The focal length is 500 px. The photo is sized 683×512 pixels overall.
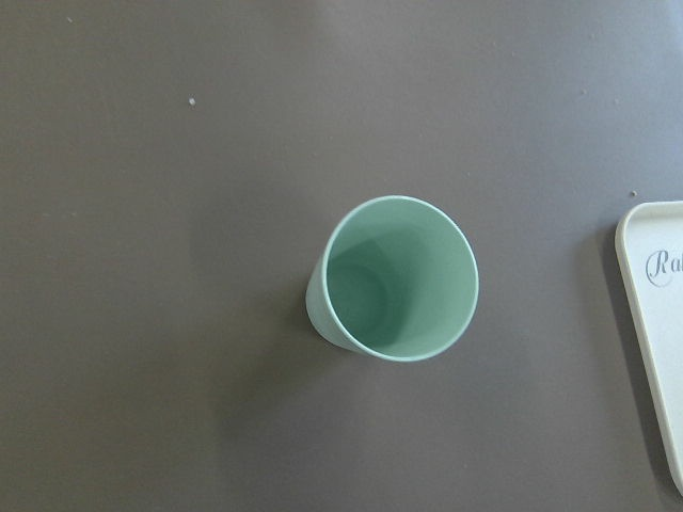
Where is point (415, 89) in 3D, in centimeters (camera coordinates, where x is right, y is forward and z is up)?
(5.2, 35.0, 12.0)

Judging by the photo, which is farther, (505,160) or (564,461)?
(505,160)

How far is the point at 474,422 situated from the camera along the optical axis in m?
0.304

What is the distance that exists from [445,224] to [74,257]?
0.194m

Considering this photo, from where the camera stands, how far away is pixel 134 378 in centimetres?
25.8

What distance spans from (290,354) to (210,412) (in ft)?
0.172

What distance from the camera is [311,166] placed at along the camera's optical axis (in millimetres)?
314

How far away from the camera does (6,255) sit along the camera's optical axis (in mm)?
255

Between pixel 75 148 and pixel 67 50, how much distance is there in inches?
2.45

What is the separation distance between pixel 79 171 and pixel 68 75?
6.0cm

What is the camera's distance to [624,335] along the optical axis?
1.152 feet

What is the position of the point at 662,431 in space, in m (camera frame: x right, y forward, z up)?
(0.220, 0.339, -0.119)

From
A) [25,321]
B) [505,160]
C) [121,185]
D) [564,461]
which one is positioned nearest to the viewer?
[25,321]

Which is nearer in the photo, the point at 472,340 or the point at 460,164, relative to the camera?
the point at 472,340

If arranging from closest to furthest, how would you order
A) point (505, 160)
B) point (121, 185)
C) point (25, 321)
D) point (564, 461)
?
1. point (25, 321)
2. point (121, 185)
3. point (564, 461)
4. point (505, 160)

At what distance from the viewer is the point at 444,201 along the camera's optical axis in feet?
1.099

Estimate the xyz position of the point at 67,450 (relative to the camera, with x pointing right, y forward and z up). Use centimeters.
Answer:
(-13.4, 24.2, -9.4)

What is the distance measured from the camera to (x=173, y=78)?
302 mm

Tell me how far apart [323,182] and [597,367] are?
223 mm

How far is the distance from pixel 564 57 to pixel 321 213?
0.250 m

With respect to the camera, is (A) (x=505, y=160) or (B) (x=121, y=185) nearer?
(B) (x=121, y=185)

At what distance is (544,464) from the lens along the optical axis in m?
0.310

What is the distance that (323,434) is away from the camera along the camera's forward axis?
27.8 centimetres
